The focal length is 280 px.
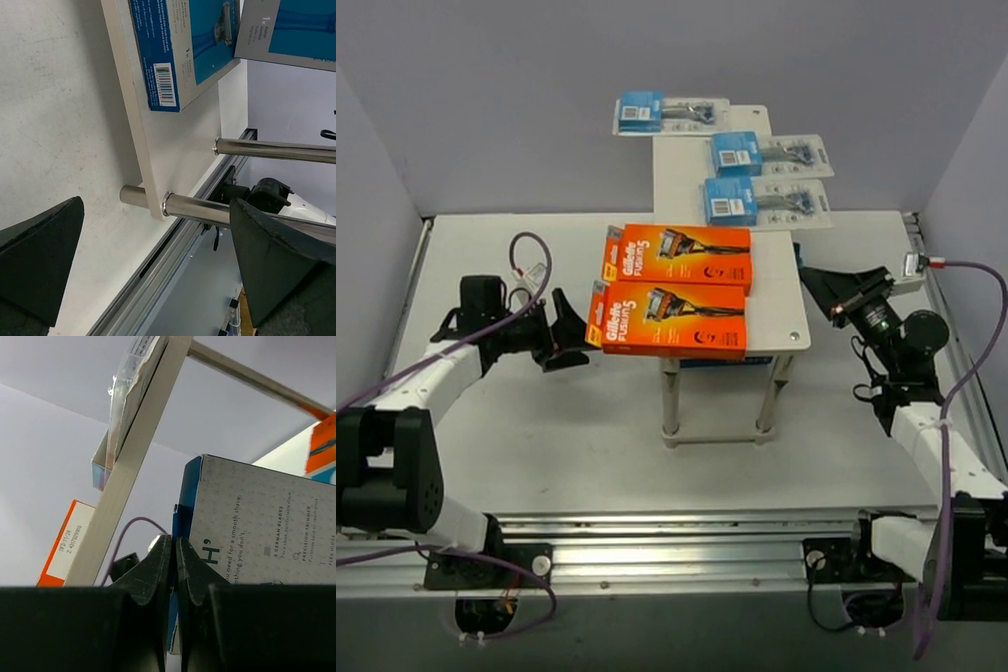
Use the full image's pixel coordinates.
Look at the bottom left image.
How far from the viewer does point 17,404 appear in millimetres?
888

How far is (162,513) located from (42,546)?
0.390 m

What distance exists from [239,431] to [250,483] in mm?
668

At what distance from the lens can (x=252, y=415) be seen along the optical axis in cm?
69.9

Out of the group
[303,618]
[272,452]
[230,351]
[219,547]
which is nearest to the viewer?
[303,618]

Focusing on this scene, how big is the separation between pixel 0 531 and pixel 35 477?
188 mm

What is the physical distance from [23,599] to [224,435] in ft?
2.796

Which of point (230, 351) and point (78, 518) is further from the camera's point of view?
point (230, 351)

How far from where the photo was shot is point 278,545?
0.532 ft

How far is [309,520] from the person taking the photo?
6.59 inches

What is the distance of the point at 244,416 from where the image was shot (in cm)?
71.6

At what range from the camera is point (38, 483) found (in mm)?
863

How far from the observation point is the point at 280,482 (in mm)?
169

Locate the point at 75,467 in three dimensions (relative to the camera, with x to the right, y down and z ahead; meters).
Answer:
(-0.299, -0.117, 0.902)

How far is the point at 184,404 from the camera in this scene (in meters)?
0.754

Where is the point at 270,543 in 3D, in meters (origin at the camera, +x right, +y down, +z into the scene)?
(0.061, 0.023, 0.162)

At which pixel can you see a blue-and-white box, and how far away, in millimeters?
(281, 540), 163 millimeters

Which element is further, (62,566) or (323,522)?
(62,566)
